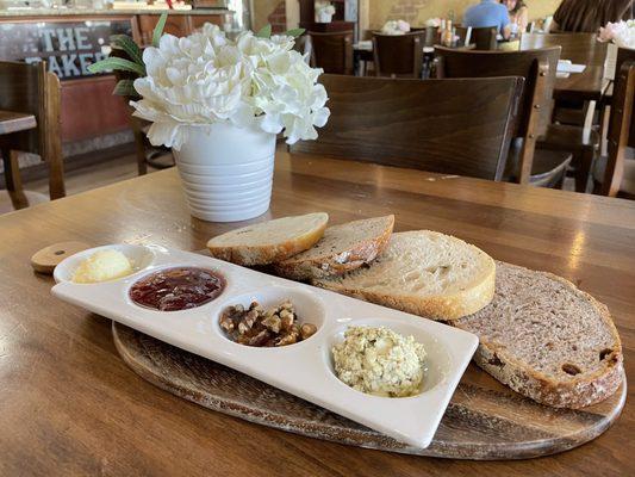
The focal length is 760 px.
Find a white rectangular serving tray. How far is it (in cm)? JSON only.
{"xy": [287, 359], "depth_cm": 51.4}
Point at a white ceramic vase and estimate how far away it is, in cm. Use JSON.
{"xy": [226, 172], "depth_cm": 78.7}
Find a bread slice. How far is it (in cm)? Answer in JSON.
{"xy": [423, 276], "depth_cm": 63.1}
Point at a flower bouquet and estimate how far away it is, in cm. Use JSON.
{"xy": [228, 112], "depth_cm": 72.3}
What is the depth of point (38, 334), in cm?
60.1
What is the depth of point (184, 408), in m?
0.522
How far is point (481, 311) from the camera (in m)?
0.591
